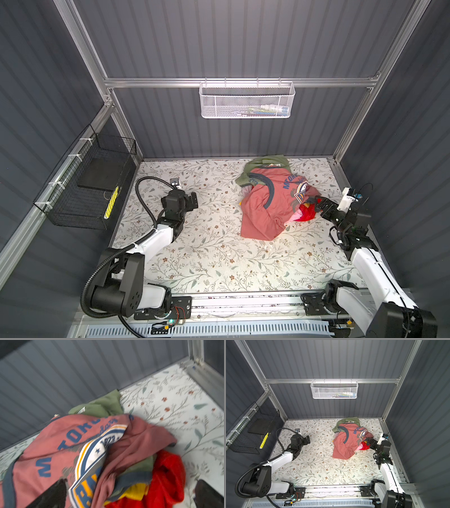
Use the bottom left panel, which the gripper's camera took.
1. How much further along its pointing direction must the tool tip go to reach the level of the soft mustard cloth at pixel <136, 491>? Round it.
0.08 meters.
